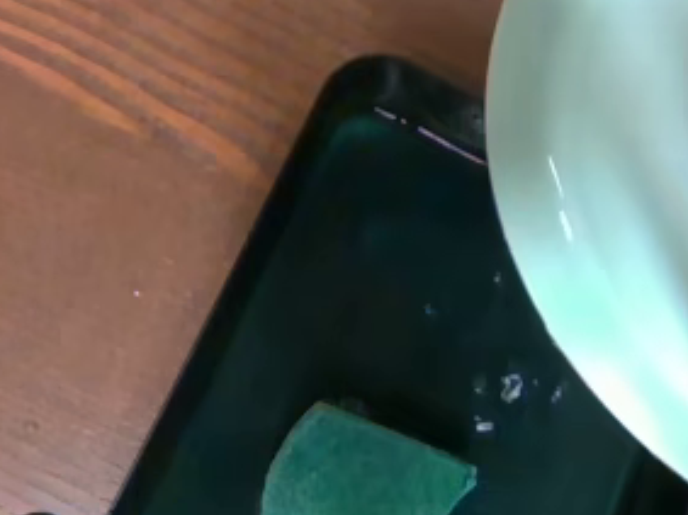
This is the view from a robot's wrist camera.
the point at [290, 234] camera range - 31.8 centimetres
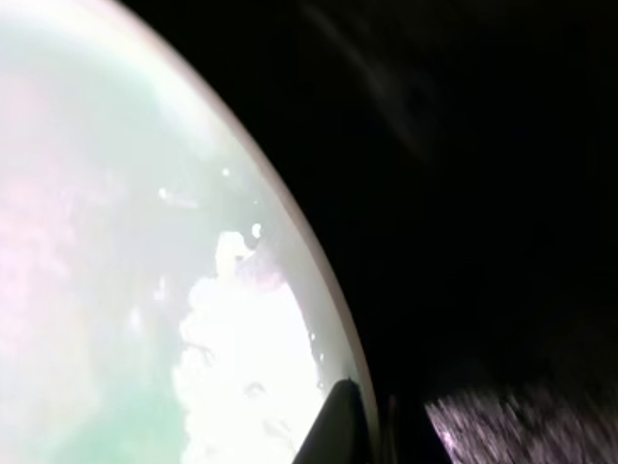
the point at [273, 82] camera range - 9.4 centimetres
